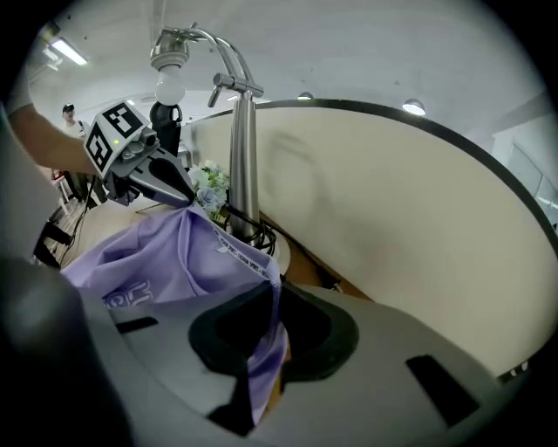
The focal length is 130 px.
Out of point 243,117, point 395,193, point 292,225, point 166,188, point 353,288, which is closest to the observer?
point 243,117

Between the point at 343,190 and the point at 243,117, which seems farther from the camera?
the point at 343,190

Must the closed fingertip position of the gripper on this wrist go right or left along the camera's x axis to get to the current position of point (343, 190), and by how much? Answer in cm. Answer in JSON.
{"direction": "right", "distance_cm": 10.1}

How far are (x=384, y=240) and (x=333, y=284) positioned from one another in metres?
0.100

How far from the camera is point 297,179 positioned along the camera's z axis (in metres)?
0.233

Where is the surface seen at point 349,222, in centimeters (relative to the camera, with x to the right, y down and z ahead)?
(10.6, 0.6, 18.3)

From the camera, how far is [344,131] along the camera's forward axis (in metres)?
0.147

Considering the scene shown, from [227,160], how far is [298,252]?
39.6 cm

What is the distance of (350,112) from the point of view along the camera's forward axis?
0.431ft

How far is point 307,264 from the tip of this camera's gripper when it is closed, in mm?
146

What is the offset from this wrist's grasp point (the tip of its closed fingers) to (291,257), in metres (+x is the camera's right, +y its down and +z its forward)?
(0.033, 0.023, 0.141)

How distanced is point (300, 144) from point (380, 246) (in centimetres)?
20.2

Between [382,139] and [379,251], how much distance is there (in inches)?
5.77

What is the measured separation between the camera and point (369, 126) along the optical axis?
0.403 ft

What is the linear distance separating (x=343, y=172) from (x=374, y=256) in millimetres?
130

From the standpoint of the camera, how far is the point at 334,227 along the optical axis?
20.4cm

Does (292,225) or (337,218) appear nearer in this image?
(337,218)

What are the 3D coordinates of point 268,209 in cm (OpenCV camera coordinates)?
(-2.3, -2.0, 32.6)

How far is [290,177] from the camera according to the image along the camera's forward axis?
0.799ft

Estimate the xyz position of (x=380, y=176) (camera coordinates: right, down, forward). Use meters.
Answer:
(0.126, -0.050, 0.134)

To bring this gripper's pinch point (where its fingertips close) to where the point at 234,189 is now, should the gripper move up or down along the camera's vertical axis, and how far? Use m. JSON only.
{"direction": "up", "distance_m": 0.085}

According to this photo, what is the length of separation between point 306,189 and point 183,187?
0.695ft

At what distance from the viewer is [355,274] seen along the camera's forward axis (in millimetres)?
195

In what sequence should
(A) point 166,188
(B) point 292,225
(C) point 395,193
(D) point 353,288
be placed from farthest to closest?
(B) point 292,225 → (D) point 353,288 → (A) point 166,188 → (C) point 395,193

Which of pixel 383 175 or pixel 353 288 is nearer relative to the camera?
pixel 383 175

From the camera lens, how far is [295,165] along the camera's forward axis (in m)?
0.228

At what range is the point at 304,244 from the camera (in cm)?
26.6
